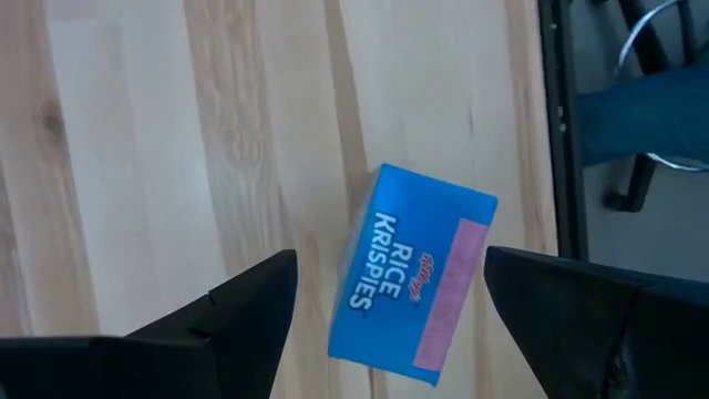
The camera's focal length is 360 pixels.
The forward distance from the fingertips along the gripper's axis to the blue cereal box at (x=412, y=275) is 1.7 centimetres.
